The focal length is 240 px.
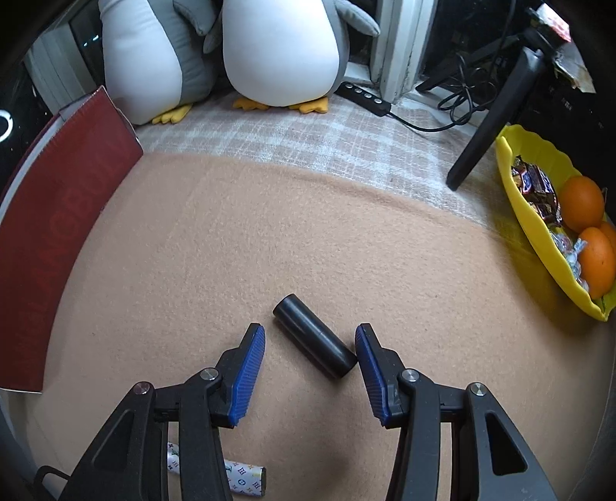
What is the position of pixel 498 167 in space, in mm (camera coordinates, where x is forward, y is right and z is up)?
(185, 211, 111)

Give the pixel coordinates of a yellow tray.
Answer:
(539, 239)

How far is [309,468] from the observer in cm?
10.2

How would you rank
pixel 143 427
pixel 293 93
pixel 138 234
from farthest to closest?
pixel 293 93
pixel 138 234
pixel 143 427

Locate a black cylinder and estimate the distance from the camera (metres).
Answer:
(314, 341), 0.117 metres

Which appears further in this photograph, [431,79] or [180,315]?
[431,79]

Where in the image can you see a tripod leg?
(489, 123)

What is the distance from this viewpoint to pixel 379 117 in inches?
8.09

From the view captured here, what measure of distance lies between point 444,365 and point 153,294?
199 mm

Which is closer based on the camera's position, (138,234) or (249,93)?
(138,234)

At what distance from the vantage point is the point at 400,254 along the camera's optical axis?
14.8 centimetres

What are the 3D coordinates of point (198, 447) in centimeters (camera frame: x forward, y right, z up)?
(4.4, -2.9, -4.7)

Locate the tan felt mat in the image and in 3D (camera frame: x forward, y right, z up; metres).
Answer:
(270, 231), at (0.155, -0.026, 0.024)

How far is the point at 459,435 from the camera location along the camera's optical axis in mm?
55

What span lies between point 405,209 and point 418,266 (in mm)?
45

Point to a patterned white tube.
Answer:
[239,476]

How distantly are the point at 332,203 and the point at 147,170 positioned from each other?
7.45 inches

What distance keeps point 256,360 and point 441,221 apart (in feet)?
0.51

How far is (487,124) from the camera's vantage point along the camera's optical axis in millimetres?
121

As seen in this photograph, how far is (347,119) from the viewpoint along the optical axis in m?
0.20

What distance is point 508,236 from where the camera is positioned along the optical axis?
0.504 ft

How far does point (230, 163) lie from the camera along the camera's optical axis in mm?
178
